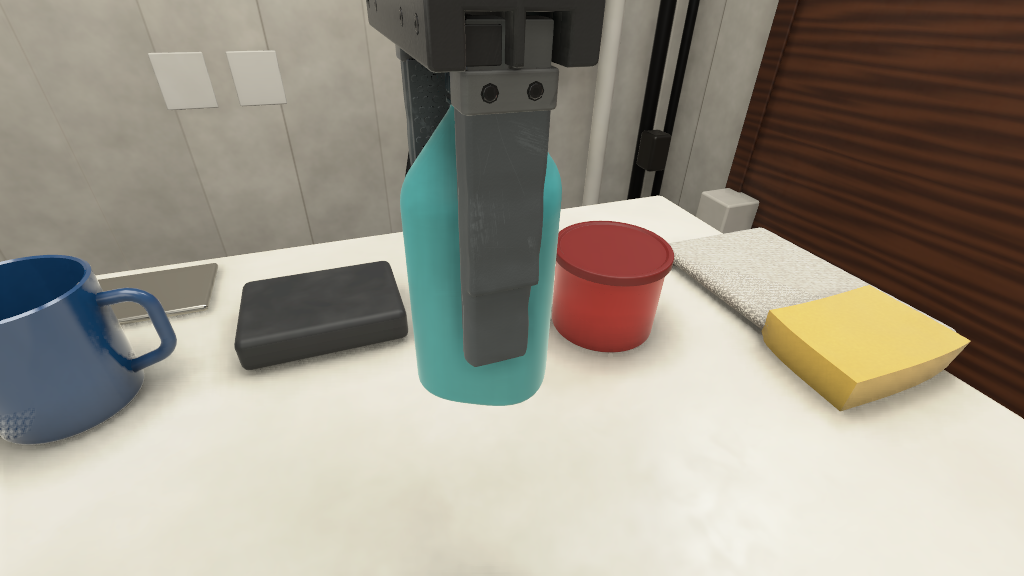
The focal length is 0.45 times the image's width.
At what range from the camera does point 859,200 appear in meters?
1.413

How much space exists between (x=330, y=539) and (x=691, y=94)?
2.160 m

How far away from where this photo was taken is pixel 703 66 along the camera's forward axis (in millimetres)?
1926

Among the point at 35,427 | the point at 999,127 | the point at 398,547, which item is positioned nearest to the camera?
the point at 398,547

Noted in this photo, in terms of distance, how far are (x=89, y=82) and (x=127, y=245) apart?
519mm

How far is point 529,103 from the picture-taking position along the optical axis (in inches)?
5.10

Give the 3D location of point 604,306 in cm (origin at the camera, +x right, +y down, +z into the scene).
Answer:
(8.4, 1.7, 43.0)

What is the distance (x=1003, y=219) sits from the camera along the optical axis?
3.656 ft

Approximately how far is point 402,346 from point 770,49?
5.594ft

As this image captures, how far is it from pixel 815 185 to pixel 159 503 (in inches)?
70.25

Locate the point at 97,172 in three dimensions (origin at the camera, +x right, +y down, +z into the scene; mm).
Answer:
(-1285, -358, 1471)

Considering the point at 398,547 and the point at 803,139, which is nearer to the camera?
the point at 398,547

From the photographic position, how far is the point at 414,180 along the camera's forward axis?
0.569 ft

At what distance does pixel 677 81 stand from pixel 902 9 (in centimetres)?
75.8

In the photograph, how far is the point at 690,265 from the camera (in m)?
0.573

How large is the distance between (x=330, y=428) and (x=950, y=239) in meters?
1.542

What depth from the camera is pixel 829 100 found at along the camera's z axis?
1443mm

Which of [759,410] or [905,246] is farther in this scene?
[905,246]

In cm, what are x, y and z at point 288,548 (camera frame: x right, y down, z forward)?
(-14.1, 16.4, 29.8)

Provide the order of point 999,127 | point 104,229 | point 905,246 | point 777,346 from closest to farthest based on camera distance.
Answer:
1. point 777,346
2. point 999,127
3. point 905,246
4. point 104,229

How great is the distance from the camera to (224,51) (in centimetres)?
142.8

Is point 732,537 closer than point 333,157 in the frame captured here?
Yes

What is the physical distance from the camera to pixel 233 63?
57.04 inches
